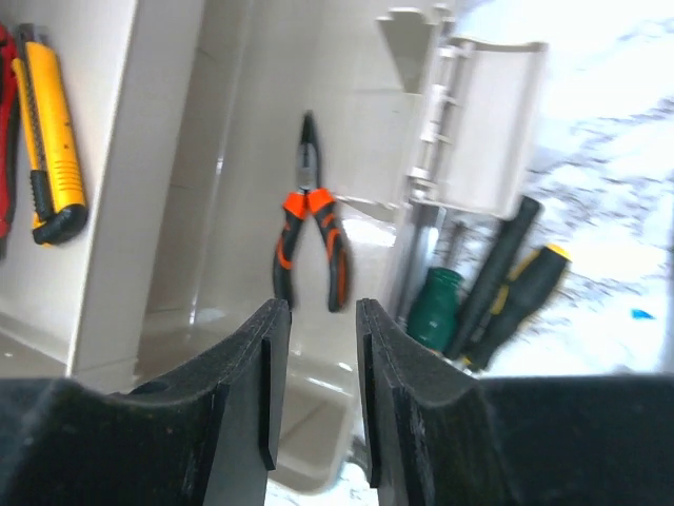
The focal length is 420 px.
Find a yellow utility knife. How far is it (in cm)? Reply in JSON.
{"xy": [59, 218], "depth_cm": 24.4}
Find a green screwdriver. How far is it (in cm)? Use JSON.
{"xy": [432, 318], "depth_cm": 28.8}
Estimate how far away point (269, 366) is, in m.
0.098
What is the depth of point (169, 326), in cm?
36.0
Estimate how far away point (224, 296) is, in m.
0.368
